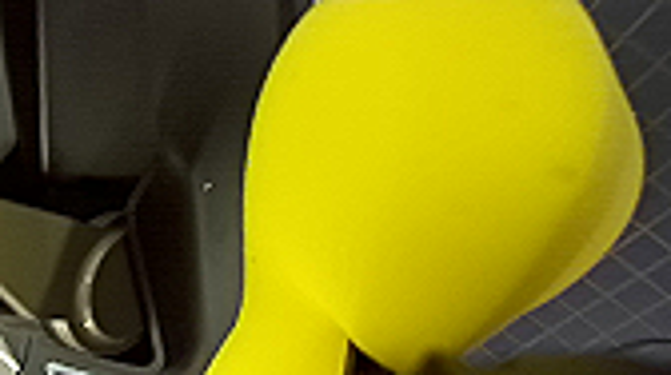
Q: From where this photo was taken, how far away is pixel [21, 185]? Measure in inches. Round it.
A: Estimated at 15 in.
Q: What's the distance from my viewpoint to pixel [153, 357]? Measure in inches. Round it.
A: 13 in, roughly.
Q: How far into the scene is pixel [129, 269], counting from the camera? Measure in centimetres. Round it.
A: Roughly 30 cm.
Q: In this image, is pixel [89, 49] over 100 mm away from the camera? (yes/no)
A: Yes.
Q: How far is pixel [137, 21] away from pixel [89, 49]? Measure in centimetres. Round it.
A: Straight line: 7 cm.
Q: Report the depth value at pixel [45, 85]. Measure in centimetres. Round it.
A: Estimated at 39 cm.
